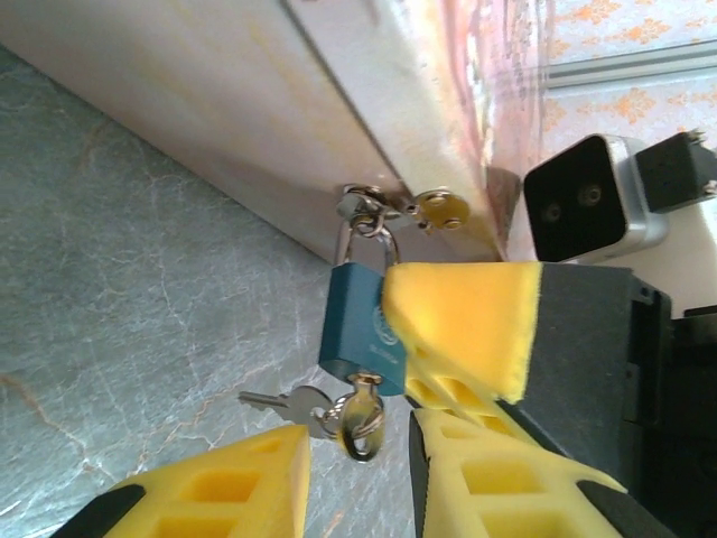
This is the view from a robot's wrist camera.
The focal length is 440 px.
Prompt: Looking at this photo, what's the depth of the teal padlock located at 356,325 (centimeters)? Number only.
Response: 10.1

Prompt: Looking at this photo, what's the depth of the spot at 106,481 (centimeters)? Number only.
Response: 11.9

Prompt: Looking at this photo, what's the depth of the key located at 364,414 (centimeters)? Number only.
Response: 10.0

